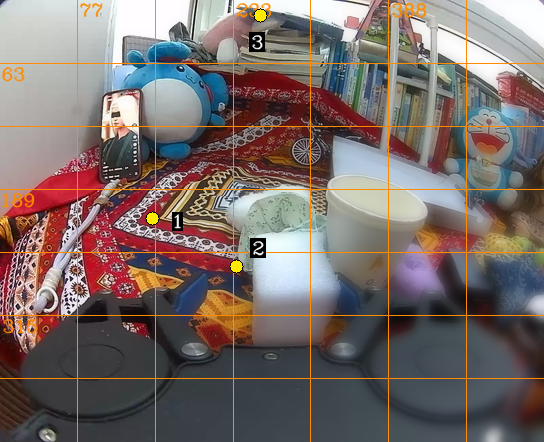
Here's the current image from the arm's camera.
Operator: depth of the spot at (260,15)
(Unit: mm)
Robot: 460 millimeters
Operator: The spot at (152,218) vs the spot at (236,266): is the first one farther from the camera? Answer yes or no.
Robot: Yes
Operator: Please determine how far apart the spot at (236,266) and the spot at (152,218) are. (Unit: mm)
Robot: 131 millimeters
